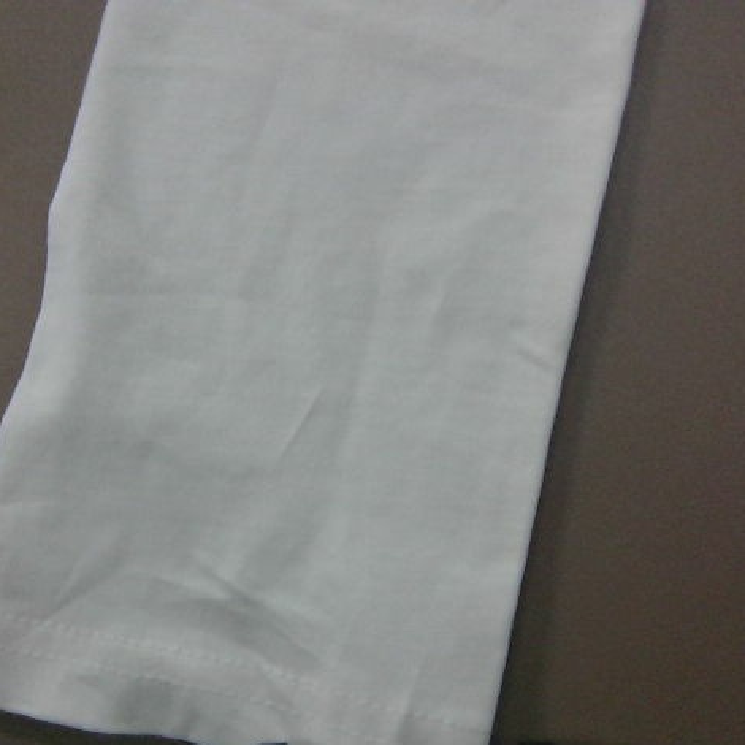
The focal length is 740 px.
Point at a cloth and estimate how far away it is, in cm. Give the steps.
Pixel: (254, 527)
Opposite edges: (43, 297), (555, 405)
Size in the image = sqrt((555 - 43)^2 + (405 - 297)^2) = 523 px
Actual size ≈ 11.9 cm
Depth = focal length * actual size / size in the image = 740 * 11.9 / 523 = 16.8 cm
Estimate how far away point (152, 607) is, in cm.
15.8
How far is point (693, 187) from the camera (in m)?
0.161
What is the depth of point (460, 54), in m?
0.169
